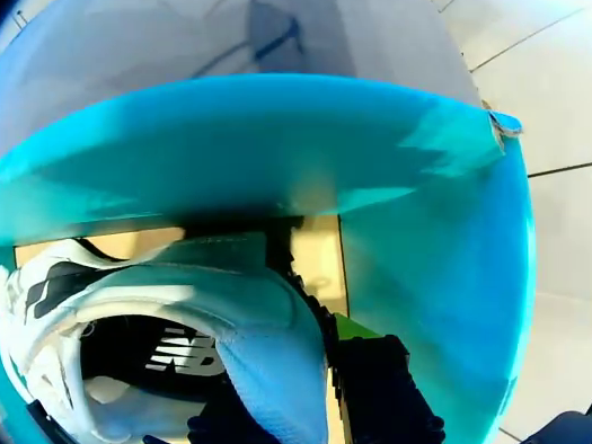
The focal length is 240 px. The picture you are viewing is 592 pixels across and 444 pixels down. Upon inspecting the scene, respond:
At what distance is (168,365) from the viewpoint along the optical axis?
0.336 feet

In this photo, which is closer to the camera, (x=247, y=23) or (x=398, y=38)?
(x=247, y=23)

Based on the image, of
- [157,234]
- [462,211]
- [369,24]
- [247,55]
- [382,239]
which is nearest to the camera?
[462,211]

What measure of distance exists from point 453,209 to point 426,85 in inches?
8.78

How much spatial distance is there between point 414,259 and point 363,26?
261mm

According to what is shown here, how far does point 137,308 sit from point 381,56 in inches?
11.01

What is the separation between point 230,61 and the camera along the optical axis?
0.556 feet

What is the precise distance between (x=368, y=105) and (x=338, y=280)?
148 millimetres

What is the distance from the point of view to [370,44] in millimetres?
193

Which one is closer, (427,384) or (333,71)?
(427,384)

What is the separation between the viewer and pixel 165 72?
0.524 ft

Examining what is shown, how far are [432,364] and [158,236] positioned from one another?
6.98 inches

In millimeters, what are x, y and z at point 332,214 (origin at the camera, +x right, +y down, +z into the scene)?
(25, -5, 167)

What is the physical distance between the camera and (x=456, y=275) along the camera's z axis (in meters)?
0.062

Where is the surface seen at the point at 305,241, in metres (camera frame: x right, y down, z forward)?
(0.006, 0.014, 0.166)

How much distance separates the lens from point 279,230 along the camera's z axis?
0.538ft

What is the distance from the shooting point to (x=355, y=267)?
148 mm

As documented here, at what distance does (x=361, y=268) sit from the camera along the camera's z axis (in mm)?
140

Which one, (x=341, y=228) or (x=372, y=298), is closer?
(x=372, y=298)

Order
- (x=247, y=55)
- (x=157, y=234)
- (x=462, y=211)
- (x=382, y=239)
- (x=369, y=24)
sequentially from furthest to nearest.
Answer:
(x=369, y=24) > (x=247, y=55) > (x=157, y=234) > (x=382, y=239) > (x=462, y=211)

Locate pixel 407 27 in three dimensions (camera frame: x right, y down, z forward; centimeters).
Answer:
(13.7, -25.4, 20.6)

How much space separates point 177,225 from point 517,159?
0.171 m

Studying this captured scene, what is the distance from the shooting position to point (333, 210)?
150 mm
